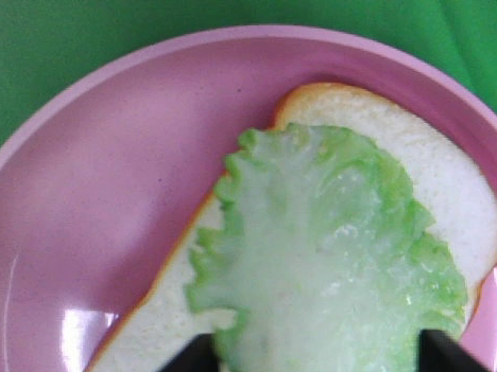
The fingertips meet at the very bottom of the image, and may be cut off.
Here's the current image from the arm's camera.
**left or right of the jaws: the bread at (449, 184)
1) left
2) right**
2) right

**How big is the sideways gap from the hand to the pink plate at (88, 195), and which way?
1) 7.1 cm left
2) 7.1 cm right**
1) 7.1 cm left

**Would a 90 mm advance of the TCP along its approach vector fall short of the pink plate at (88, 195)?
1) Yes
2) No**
2) No

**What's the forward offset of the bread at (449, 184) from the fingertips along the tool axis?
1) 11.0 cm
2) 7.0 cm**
2) 7.0 cm

